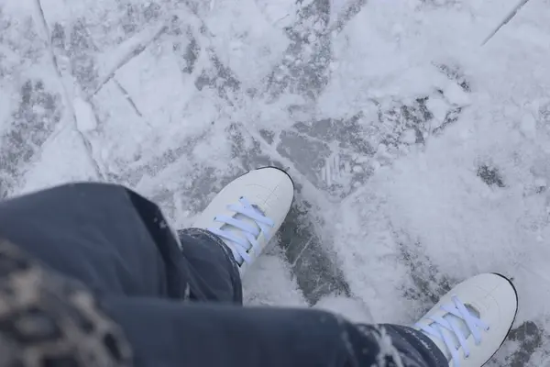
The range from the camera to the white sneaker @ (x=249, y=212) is 119.4 centimetres.
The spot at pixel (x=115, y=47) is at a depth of 126.2 centimetres.
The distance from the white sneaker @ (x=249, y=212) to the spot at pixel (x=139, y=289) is 35.7 centimetres.
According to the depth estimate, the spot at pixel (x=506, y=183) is 114.5 centimetres from the camera.
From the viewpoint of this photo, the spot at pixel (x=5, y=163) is 126.4 centimetres away.
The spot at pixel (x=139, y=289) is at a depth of 86.0 centimetres.
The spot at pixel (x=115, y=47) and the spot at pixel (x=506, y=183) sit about 62.3 centimetres from each other.
